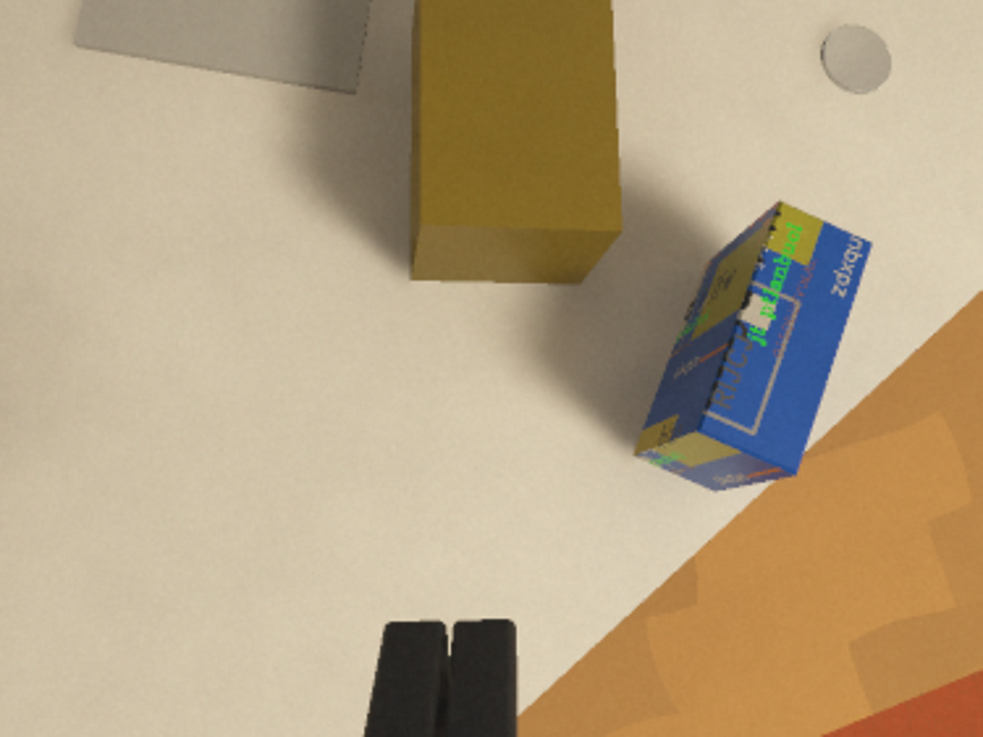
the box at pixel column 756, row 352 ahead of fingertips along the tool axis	0.105 m
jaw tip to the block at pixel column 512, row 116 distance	0.147 m
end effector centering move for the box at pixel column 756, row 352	right 0.066 m, up 0.001 m
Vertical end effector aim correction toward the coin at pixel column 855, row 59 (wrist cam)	up
